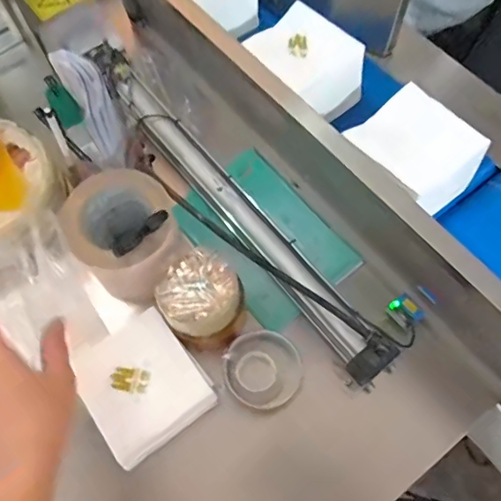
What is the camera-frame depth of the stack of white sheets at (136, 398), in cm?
52.0
